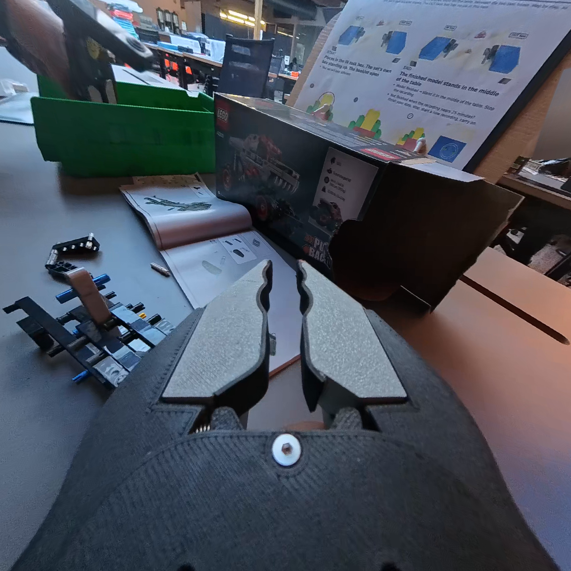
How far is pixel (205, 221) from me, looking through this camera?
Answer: 11.9 inches
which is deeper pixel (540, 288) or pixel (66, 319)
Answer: pixel (540, 288)
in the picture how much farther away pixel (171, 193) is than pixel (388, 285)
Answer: 3.8 inches
